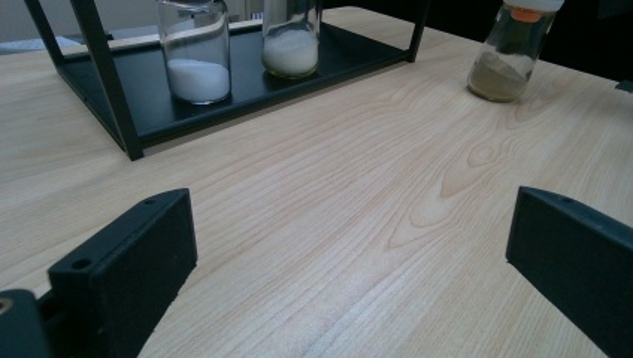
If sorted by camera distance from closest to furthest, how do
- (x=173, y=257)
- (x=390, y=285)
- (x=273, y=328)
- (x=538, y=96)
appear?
(x=173, y=257), (x=273, y=328), (x=390, y=285), (x=538, y=96)

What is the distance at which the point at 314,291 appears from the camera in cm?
17.0

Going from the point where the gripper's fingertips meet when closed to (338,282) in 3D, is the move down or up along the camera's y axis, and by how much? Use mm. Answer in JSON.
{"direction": "down", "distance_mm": 48}

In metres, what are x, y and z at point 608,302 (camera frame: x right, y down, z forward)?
(0.058, 0.024, 0.064)

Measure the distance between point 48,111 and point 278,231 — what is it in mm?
253

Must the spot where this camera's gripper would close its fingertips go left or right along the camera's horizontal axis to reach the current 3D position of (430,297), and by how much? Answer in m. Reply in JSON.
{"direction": "right", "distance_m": 0.052}

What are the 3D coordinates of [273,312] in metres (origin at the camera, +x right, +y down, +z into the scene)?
(-0.021, 0.065, 0.158)

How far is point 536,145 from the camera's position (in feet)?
1.074

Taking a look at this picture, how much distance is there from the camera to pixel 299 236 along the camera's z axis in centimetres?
20.0

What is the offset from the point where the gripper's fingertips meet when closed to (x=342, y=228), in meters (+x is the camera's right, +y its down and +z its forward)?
(0.007, 0.024, 0.095)

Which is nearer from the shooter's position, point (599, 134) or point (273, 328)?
point (273, 328)

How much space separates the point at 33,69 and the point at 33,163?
7.87 inches

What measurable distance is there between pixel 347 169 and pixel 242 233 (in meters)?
0.104

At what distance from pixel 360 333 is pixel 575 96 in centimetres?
49.1

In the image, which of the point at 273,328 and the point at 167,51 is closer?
the point at 273,328

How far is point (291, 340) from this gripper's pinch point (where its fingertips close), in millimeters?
78

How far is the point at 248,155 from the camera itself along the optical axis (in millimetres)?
262

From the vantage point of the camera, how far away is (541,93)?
17.60 inches

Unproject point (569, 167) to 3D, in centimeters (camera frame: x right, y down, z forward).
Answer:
(23.4, -1.1, 29.8)

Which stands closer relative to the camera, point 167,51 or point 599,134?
point 167,51

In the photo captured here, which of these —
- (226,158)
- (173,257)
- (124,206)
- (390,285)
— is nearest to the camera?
(173,257)

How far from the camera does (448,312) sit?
16.8cm

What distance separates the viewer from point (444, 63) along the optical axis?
1.681 feet

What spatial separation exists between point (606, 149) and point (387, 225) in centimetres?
28.8

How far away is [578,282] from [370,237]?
0.137 metres

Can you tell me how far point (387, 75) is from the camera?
44.7cm

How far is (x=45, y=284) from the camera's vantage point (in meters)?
0.159
